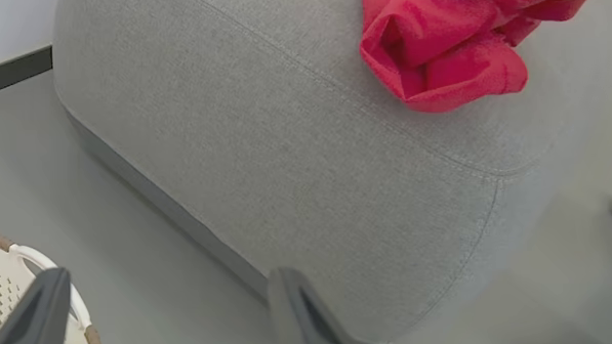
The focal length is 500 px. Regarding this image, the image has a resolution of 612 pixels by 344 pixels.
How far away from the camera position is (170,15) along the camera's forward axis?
492 mm

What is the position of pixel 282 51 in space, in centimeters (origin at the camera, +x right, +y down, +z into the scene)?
(-2.3, -10.6, 46.2)

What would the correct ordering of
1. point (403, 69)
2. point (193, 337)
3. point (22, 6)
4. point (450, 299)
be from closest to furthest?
point (403, 69) → point (450, 299) → point (193, 337) → point (22, 6)

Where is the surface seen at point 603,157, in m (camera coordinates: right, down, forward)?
(0.598, -0.027, 1.211)

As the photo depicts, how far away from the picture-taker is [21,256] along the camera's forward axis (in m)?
0.41

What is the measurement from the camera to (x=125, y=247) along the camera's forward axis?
0.65 m

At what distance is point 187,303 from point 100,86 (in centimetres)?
29.0

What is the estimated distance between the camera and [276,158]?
18.91 inches

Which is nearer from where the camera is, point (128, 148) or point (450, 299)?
point (450, 299)

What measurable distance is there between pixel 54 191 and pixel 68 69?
187 mm

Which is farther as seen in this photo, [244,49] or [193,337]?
[193,337]

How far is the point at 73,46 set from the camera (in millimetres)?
575

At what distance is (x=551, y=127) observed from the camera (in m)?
0.49

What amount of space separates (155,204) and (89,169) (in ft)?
0.45

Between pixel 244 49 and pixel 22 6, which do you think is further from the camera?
pixel 22 6

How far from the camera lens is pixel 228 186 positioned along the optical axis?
52.6cm

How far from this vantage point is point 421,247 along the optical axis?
45.3cm

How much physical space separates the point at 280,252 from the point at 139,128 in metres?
0.21

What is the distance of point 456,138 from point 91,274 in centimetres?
44.4

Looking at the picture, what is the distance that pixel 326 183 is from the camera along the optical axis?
1.524 feet

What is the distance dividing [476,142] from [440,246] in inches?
3.43

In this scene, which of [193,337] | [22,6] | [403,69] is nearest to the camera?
[403,69]

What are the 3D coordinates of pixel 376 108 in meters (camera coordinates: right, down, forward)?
(0.053, -0.052, 0.441)
